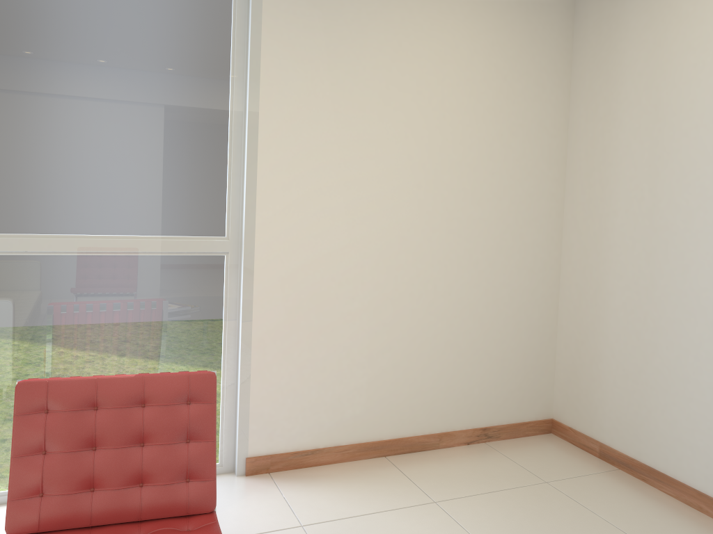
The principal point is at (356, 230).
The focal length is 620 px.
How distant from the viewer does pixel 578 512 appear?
304 centimetres

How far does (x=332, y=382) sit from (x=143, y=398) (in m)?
1.38

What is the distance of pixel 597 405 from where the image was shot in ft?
12.3

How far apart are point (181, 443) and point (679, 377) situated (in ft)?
8.29

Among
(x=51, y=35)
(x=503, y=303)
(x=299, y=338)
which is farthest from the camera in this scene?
(x=503, y=303)

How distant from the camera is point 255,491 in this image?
312cm

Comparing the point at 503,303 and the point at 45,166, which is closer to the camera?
the point at 45,166

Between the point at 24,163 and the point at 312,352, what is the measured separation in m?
1.73

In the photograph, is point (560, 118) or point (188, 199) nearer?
point (188, 199)

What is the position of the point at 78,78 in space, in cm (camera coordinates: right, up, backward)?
(-132, 73, -293)

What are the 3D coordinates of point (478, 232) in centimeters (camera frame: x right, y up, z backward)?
(75, -1, -380)

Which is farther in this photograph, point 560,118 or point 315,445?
point 560,118

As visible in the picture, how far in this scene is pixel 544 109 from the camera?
394 cm

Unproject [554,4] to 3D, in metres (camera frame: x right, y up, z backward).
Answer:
(1.26, 1.44, -3.92)

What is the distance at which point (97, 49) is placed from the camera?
9.70ft

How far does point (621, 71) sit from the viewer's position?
3624mm

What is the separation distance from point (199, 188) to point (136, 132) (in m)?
0.41

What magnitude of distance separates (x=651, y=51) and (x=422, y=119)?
1313 mm

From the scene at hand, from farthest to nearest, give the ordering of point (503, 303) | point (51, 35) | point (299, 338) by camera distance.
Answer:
point (503, 303)
point (299, 338)
point (51, 35)

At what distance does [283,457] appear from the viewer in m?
3.37

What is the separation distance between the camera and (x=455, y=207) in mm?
3718

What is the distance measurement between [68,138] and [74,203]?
0.31 m

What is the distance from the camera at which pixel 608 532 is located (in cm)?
286
